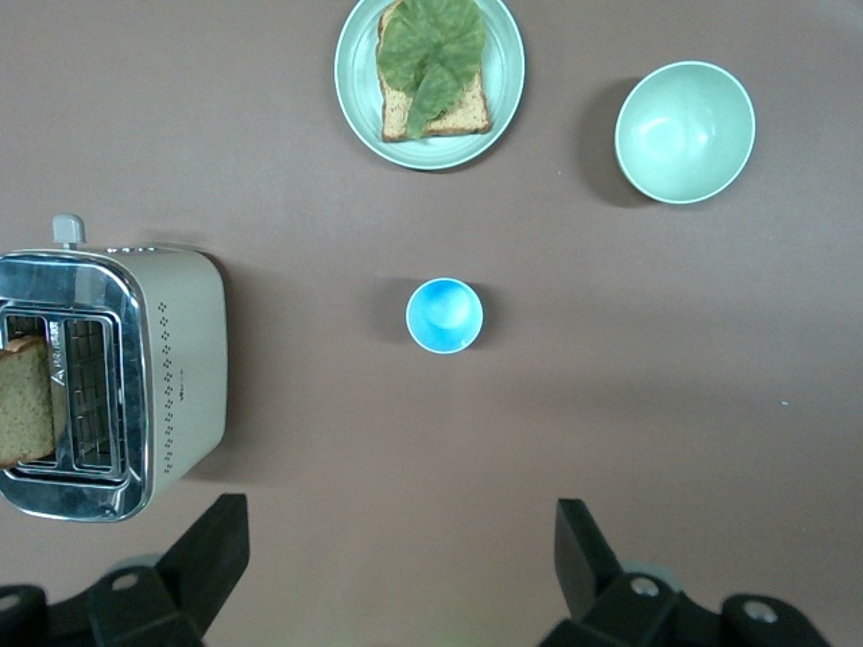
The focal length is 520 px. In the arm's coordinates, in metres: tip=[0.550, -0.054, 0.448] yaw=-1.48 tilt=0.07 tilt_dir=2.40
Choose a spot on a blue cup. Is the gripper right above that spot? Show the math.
Blue cup: pixel (445, 309)
Spot straight below the gripper: (447, 332)
Offset right in the picture ≈ -0.002 m
Offset up in the picture ≈ 0.025 m
Picture right, in the arm's axes = (cos(yaw), sin(yaw)) = (cos(-1.48), sin(-1.48)) = (0.091, -0.996)
Picture up, in the arm's axes = (-sin(yaw), cos(yaw)) = (0.996, 0.091)
Move = offset right × picture right + offset up × picture up = -0.002 × (0.091, -0.996) + 0.025 × (0.996, 0.091) = (0.025, 0.004) m
New position = tip + move = (0.550, -0.054) + (0.025, 0.004) = (0.575, -0.050) m
Length of the move = √(0.025² + 0.004²) = 0.025 m
Lined up (within 0.02 m)? 0.025 ≥ 0.02, so no
